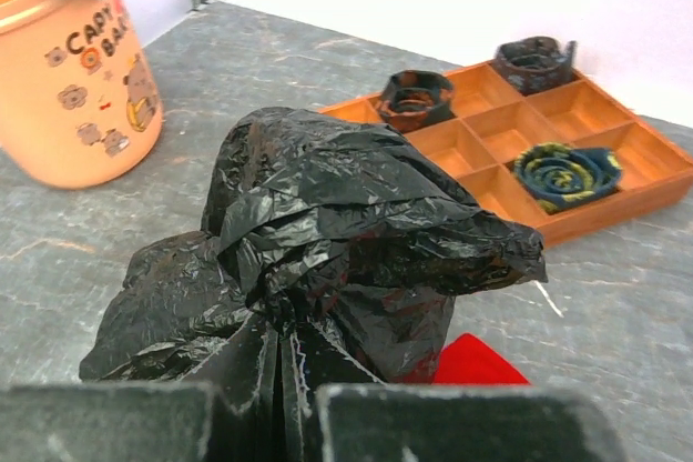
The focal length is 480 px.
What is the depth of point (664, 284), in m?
0.45
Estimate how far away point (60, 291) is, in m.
0.53
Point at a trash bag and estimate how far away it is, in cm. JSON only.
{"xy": [175, 312], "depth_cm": 15.5}
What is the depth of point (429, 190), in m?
0.13
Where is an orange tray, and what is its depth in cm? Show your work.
Pixel: (505, 121)
Edges: (444, 74), (634, 217)
Apparent span = sqrt((634 - 444)^2 + (217 - 74)^2) = 238 px
Real span: about 27.6 cm
Depth = focal length * real span / apparent span = 480 * 27.6 / 238 = 55.7 cm
